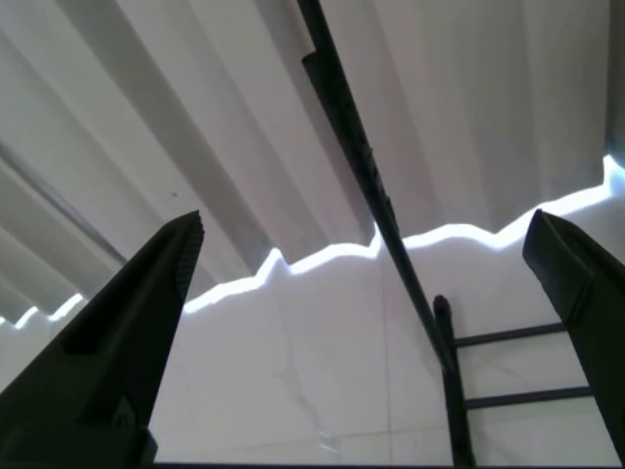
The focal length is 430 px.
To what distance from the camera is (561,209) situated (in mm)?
999

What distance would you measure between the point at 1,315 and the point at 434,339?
160.6 centimetres

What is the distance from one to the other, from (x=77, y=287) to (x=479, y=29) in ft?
4.635

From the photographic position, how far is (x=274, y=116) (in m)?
0.926

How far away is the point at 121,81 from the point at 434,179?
0.714 metres

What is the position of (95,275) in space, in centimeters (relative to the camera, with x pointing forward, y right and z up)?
(141.4, -71.4, -13.6)

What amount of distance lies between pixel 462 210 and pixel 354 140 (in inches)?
23.68

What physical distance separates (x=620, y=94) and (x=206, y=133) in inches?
33.97

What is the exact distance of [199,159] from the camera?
1.019m

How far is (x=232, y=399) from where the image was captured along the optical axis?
3.410 feet

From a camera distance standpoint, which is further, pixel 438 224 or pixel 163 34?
pixel 438 224

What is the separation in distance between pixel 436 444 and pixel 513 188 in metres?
0.572

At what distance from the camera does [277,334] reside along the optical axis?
111.6 cm

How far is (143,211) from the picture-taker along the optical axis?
1.120m

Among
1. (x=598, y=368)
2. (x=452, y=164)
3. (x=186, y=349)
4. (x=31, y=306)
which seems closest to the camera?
(x=598, y=368)

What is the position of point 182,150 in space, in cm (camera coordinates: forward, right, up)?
(100.4, -30.4, 19.7)

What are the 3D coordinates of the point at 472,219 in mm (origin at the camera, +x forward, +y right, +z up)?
(1011, 386, 36)

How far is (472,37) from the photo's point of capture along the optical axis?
2.434 feet

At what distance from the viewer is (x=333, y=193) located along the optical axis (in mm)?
1057

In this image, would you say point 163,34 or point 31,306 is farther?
point 31,306

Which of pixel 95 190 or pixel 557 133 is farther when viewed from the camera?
pixel 95 190

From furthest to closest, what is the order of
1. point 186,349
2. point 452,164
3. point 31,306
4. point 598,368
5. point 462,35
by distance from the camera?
point 31,306 → point 186,349 → point 452,164 → point 462,35 → point 598,368

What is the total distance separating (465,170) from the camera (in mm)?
930
